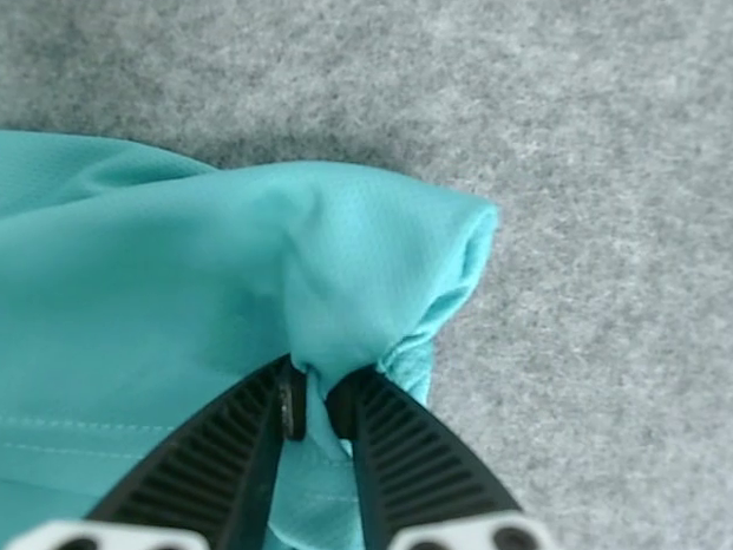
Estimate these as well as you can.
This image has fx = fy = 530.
the point at 720,208 depth beyond the point at 124,488: 4.6 cm.
the point at 191,144 depth estimate: 12.6 cm.
depth at the point at 253,40: 12.8 cm.
the point at 89,477 distance from viewpoint: 12.3 cm.
line length the point at 124,488 to the point at 191,144: 7.7 cm.
